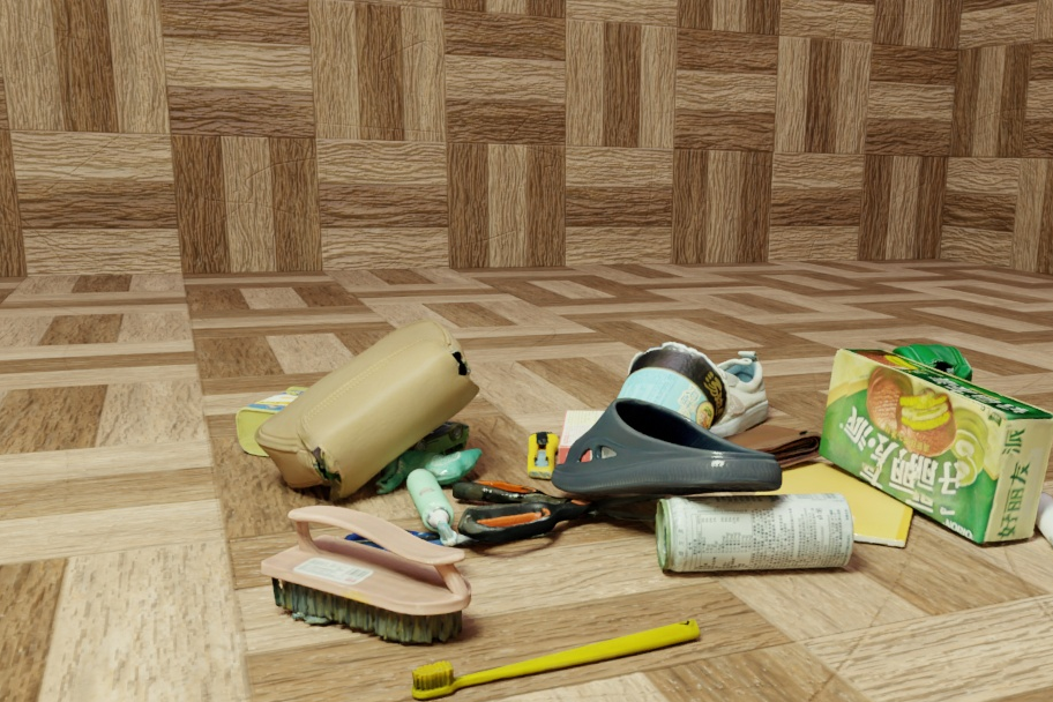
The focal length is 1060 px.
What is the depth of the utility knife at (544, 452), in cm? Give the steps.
Opposite edges: (544, 431), (540, 479)
Physical size across the view ≈ 5.0 cm
Size in pixels = sqrt((544 - 540)^2 + (479 - 431)^2) = 48 px
Depth = focal length * physical size / size in pixels = 1060 * 5.0 / 48 = 110.4 cm
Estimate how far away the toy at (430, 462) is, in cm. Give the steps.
Opposite edges: (380, 476), (477, 463)
Physical size across the view ≈ 9.3 cm
Size in pixels = sqrt((477 - 380)^2 + (476 - 463)^2) = 98 px
Depth = focal length * physical size / size in pixels = 1060 * 9.3 / 98 = 100.6 cm
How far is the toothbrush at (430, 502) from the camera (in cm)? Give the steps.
Opposite edges: (414, 469), (453, 546)
Physical size across the view ≈ 7.1 cm
Size in pixels = sqrt((453 - 414)^2 + (546 - 469)^2) = 86 px
Depth = focal length * physical size / size in pixels = 1060 * 7.1 / 86 = 87.5 cm
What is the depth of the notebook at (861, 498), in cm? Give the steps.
Opposite edges: (782, 472), (908, 537)
Physical size across the view ≈ 13.1 cm
Size in pixels = sqrt((908 - 782)^2 + (537 - 472)^2) = 142 px
Depth = focal length * physical size / size in pixels = 1060 * 13.1 / 142 = 97.8 cm
